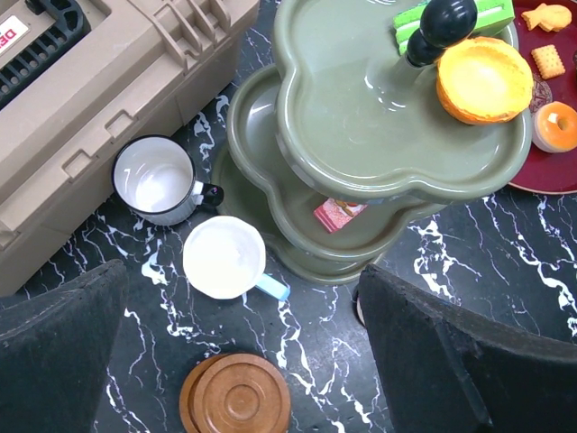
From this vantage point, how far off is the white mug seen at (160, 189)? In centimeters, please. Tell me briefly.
Around 46cm.
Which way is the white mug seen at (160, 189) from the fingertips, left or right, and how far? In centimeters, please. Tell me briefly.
Around 10cm left.
